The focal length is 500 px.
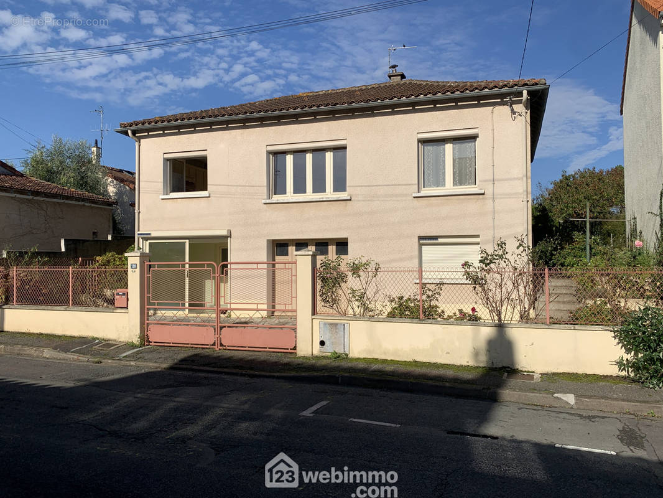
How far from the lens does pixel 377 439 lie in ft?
17.4

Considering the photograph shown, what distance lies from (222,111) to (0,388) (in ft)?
31.4

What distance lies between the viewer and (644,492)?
408 cm

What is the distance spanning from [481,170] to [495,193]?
0.64m

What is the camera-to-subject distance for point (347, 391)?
301 inches

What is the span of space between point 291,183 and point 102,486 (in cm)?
1051

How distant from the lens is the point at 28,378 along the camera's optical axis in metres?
8.35

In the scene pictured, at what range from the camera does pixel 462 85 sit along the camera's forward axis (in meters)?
13.0

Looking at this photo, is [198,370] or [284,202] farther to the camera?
[284,202]

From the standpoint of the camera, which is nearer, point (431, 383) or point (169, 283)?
point (431, 383)

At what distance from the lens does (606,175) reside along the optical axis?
28.2 m

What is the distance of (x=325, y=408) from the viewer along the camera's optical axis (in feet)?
21.6

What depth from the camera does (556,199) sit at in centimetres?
2736

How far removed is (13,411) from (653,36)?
14378 mm

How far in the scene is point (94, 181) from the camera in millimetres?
25406

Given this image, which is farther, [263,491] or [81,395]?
[81,395]

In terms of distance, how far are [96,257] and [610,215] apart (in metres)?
23.9

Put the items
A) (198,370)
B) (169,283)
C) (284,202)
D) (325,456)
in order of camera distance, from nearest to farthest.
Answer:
(325,456) < (198,370) < (169,283) < (284,202)

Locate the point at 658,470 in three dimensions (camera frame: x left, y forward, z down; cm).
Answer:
(-300, 456, 203)

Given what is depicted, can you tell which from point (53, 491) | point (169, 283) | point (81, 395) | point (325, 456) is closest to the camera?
point (53, 491)

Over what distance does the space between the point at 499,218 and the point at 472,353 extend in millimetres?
4375

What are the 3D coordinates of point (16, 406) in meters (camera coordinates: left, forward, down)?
(4.10, 6.48, 2.05)

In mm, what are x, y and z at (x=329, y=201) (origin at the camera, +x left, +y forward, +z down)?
(41, 13203, -1262)
